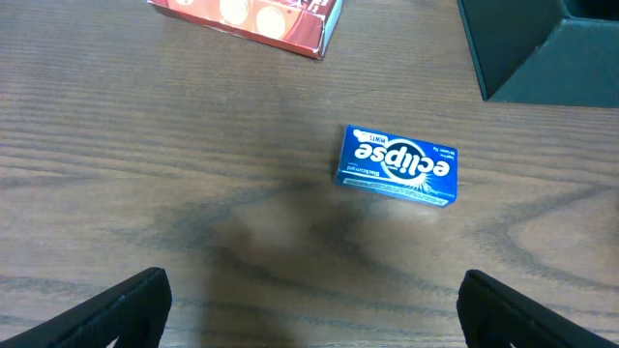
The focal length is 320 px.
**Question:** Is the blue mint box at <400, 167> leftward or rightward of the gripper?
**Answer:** Right.

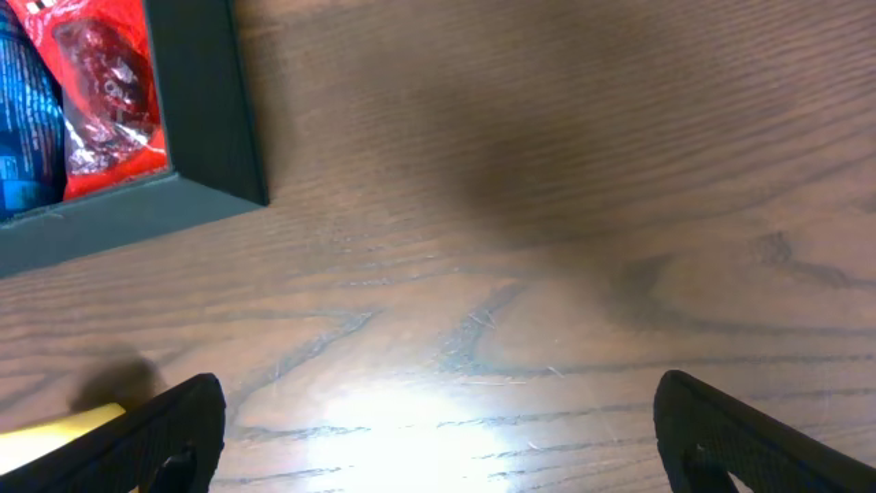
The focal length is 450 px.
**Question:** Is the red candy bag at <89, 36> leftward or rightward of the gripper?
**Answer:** Left.

